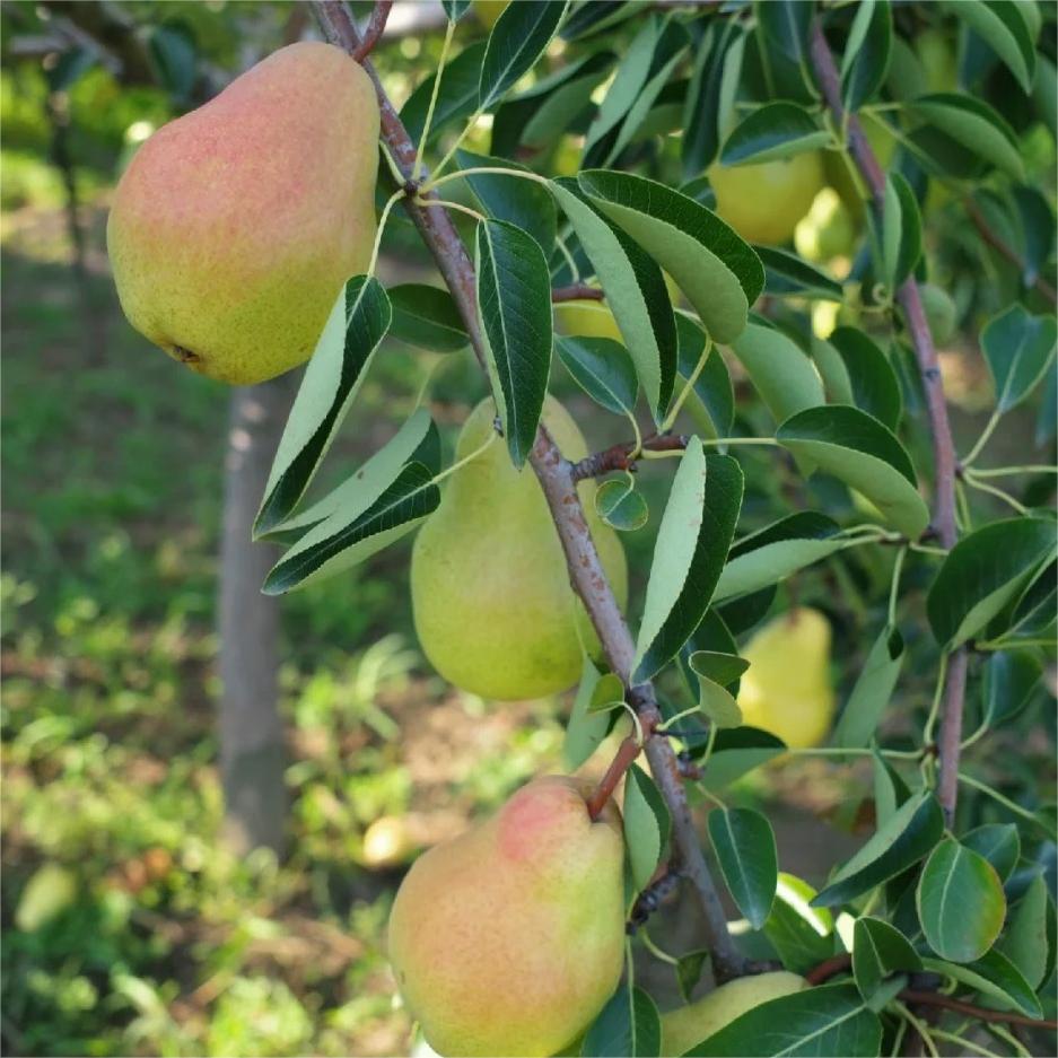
i need the depth for the twig at 935,405
Answer in inches. Roughly is fine.
approx. 28 in
Please give distance of the pear at 252,216 from the twig at 935,405. Answer in inches. Roughly is fine.
approx. 11 in
how far pixel 699,274 from pixel 1022,34
Answer in inches. Roughly is fine.
approx. 9 in
Estimate the camera's range to the pear at 252,216. Answer in inches. Roughly is fine.
approx. 21 in
I'd like to know which is nearer the camera: pixel 699,274 or pixel 1022,34.
pixel 699,274
Compute the depth of pixel 306,233 in camera coordinates. Answer in inches. Roughly is fine.
approx. 21 in
Estimate the distance from the camera to pixel 342,145. Answer in inches. Roughly is fine.
approx. 22 in
